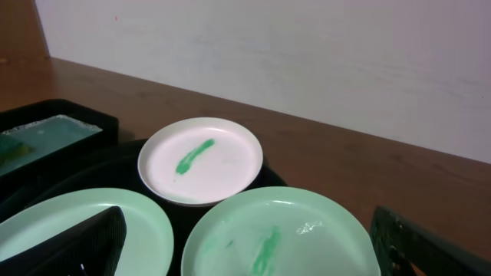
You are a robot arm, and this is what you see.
**Question:** tool tip to the green-smeared plate located at column 278, row 231, distance please
Measure in centimeters.
**Answer:** 22

